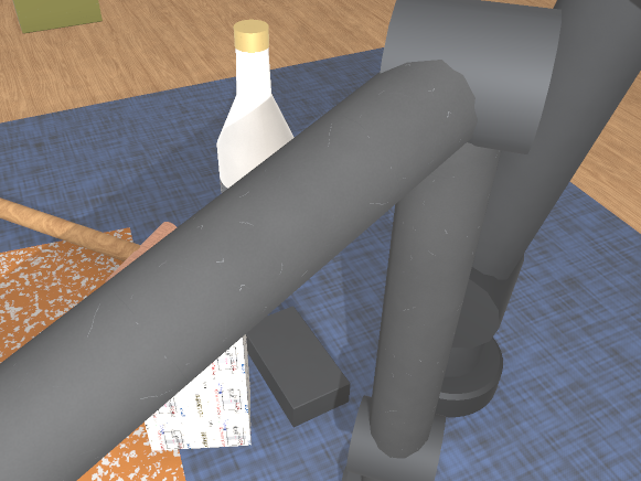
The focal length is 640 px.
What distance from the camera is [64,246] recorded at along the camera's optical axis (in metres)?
0.77

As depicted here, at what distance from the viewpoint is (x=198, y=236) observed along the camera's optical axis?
0.685ft

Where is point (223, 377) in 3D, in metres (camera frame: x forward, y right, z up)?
(0.508, -0.078, -0.110)

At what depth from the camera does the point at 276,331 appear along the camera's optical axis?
0.64m

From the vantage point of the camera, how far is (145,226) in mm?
808

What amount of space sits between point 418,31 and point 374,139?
50 millimetres

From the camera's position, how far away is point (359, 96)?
0.785 feet

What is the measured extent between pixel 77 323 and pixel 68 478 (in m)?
0.05

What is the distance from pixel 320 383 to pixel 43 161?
1.865ft

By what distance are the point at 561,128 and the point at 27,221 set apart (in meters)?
0.63

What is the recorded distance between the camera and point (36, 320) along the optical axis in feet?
2.23

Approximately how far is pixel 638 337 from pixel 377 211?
0.57m

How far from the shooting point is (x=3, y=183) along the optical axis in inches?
34.27

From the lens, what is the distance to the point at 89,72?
2.51m

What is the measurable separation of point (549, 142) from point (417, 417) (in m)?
0.20

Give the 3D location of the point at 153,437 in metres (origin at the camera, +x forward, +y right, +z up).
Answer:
(0.553, -0.145, -0.172)

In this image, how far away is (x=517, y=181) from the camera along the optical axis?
0.45m

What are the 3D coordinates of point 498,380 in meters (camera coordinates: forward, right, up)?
(0.602, 0.166, -0.131)
